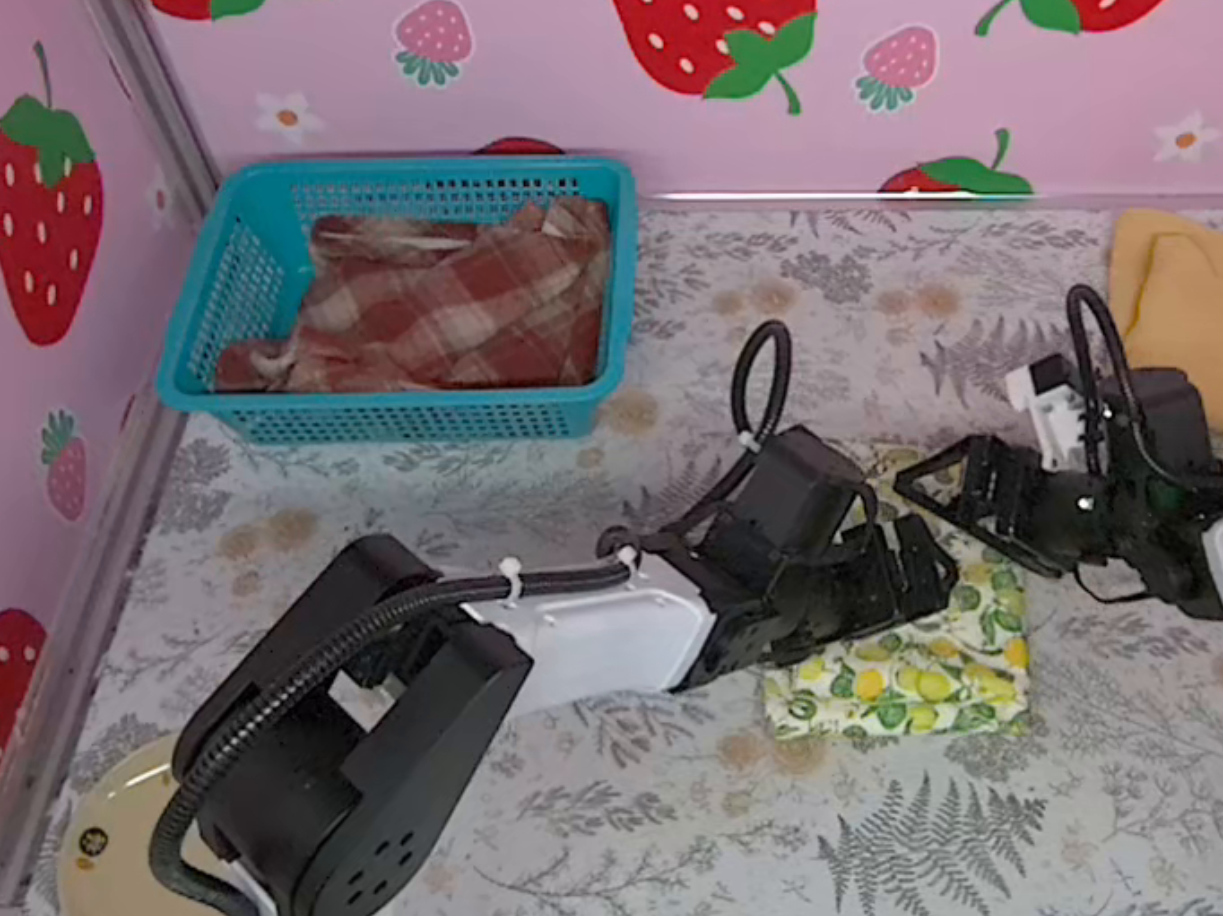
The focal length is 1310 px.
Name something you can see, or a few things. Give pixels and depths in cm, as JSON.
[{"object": "red plaid skirt", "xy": [501, 302], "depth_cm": 110.7}, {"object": "teal plastic basket", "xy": [255, 248], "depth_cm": 113.4}]
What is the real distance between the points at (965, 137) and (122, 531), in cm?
80.2
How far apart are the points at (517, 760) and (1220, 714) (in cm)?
49.3
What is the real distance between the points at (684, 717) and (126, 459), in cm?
54.7
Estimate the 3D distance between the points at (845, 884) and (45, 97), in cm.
82.2
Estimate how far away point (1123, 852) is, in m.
0.865
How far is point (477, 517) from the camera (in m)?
1.028
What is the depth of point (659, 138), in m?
1.209
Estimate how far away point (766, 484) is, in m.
0.750
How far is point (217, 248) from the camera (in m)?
1.074
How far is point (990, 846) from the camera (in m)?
0.865
